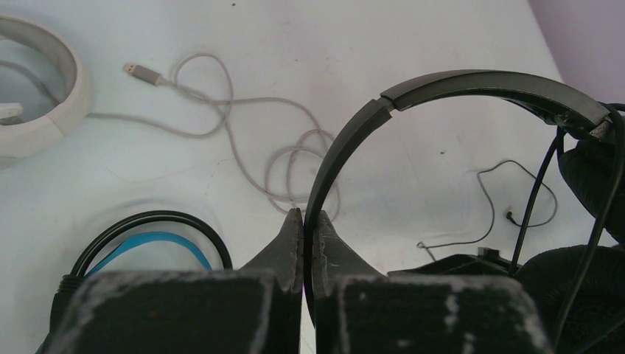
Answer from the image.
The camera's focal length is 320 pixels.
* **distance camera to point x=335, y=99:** 52 centimeters
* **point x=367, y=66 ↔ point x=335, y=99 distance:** 9 centimeters
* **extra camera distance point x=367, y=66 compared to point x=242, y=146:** 9 centimeters
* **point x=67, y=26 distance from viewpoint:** 43 centimeters
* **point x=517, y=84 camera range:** 10 centimeters
